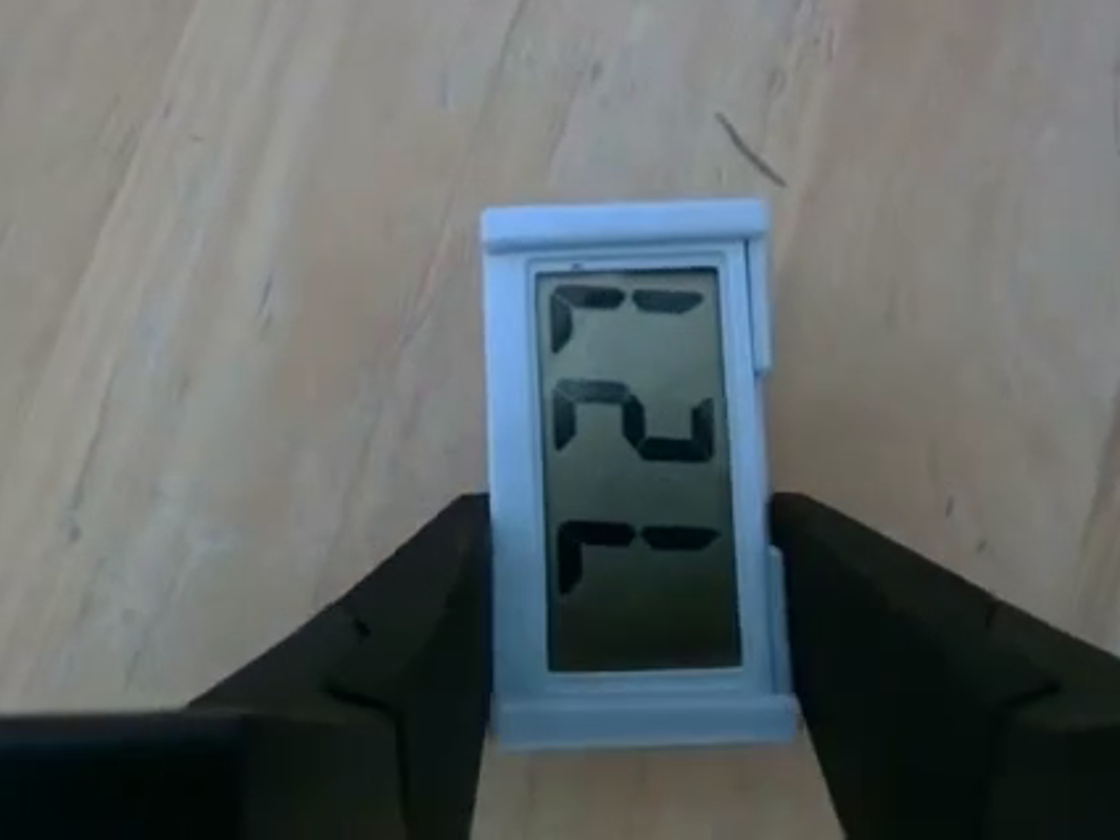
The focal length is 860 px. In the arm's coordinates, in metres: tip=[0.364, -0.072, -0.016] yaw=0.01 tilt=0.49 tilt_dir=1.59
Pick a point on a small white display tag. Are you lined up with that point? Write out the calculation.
Small white display tag: at (628, 512)
Spot straight below the gripper: (628, 523)
Error right in the picture ≈ -0.001 m
Error up in the picture ≈ 0.002 m
Picture right, in the arm's axes = (cos(yaw), sin(yaw)) = (cos(0.01), sin(0.01)) = (1.000, 0.010)
Picture up, in the arm's axes = (-sin(yaw), cos(yaw)) = (-0.010, 1.000)
Move = error right × picture right + error up × picture up = -0.001 × (1.000, 0.010) + 0.002 × (-0.010, 1.000) = (-0.001, 0.002) m
Target = tip + move = (0.364, -0.072) + (-0.001, 0.002) = (0.363, -0.070) m
Distance to move = √((-0.001)² + 0.002²) = 0.002 m
Lined up (within 0.02 m)? 0.002 < 0.02, so yes
